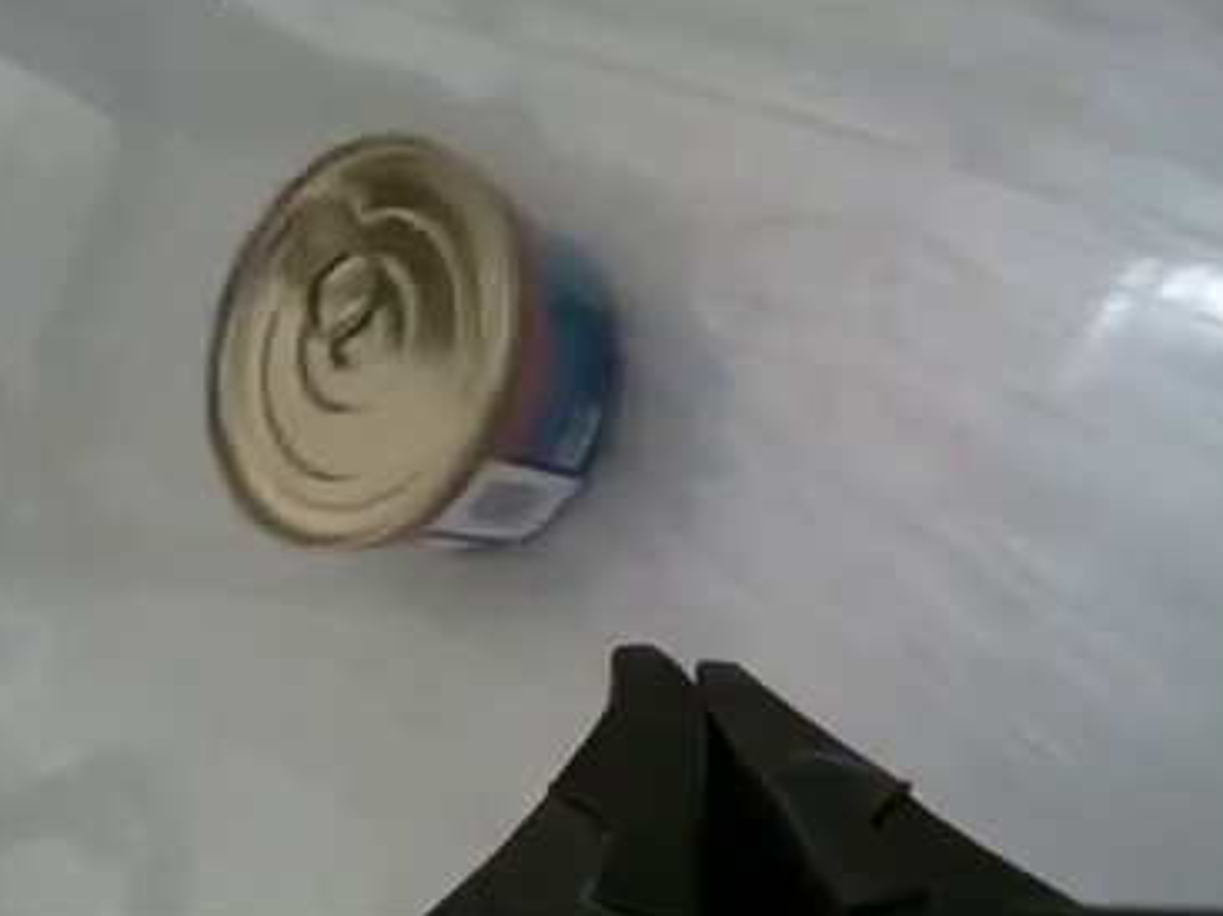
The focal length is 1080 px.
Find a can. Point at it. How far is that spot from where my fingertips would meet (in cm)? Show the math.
Where the fingertips would meet: pixel (695, 699), depth ≈ 10.9 cm
Can: pixel (416, 362), depth ≈ 21.5 cm
Ahead = object depth - fingertip depth = 21.5 - 10.9 = 10.6 cm
Right of the fingertips ≈ -4.5 cm
Down from the fingertips ≈ -4.9 cm
Straight-line distance = √(ahead² + right² + down²) = √(10.6² + (-4.5)² + (-4.9)²) = 12.5 cm
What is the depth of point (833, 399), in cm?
20.7
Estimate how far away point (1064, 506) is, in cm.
18.2
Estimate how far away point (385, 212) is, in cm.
22.5
